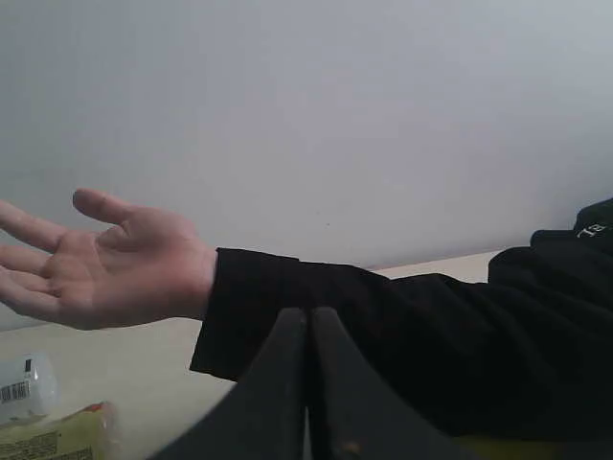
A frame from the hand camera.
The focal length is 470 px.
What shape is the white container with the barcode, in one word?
Cylindrical
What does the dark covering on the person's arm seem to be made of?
Fabric
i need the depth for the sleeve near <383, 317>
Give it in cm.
29.2 cm.
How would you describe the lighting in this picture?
Dim and soft
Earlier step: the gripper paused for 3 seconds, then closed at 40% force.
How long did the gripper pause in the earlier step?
The gripper paused for 3 seconds.
